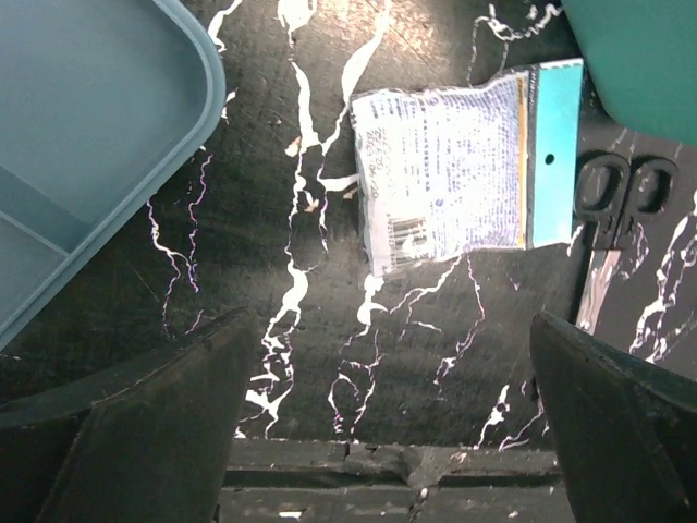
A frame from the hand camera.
To get the darker teal divided plastic tray at (85, 78) over to the teal packet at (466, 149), would it have to go right or left in the image?
Answer:
right
For grasp planning: is the width of the teal packet less than 4 centimeters?
Answer:
no
